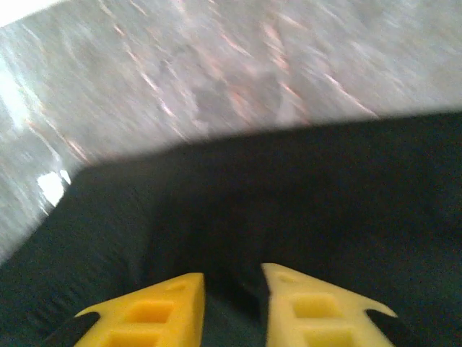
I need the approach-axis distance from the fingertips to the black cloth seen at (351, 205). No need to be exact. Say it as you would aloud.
nine millimetres
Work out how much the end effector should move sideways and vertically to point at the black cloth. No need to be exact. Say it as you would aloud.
thirty-nine millimetres to the right, twenty-three millimetres up
